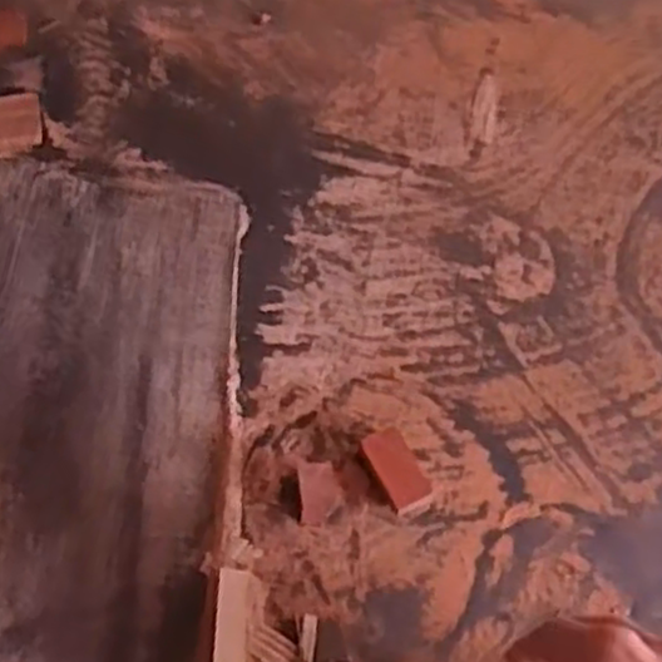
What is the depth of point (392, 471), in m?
0.58
